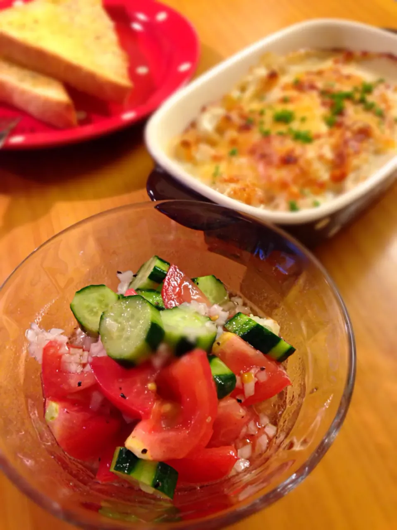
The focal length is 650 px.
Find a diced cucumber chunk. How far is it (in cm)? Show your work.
Pixel: (130, 329)
Edges: (121, 362), (141, 296)
Span in the image = sqrt((141 - 121)^2 + (362 - 296)^2) = 69 px
Physical span: about 2.6 cm
Depth = focal length * physical span / span in the image = 650 * 2.6 / 69 = 24.5 cm
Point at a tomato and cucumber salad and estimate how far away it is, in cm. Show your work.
Pixel: (162, 381)
Edges: (43, 387), (287, 374)
Span in the image = sqrt((287 - 43)^2 + (387 - 374)^2) = 244 px
Physical span: about 9.2 cm
Depth = focal length * physical span / span in the image = 650 * 9.2 / 244 = 24.5 cm
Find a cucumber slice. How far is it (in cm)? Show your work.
Pixel: (259, 337)
Edges: (230, 319), (289, 355)
Span in the image = sqrt((289 - 230)^2 + (355 - 319)^2) = 69 px
Physical span: about 2.8 cm
Depth = focal length * physical span / span in the image = 650 * 2.8 / 69 = 26.4 cm
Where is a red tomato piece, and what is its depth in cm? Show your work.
Pixel: (179, 412)
Edges: (154, 459), (206, 353)
Span in the image = sqrt((206 - 154)^2 + (459 - 353)^2) = 118 px
Physical span: about 4.2 cm
Depth = focal length * physical span / span in the image = 650 * 4.2 / 118 = 23.1 cm
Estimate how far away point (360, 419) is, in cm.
30.1
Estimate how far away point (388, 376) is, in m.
0.32
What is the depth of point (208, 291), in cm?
28.6
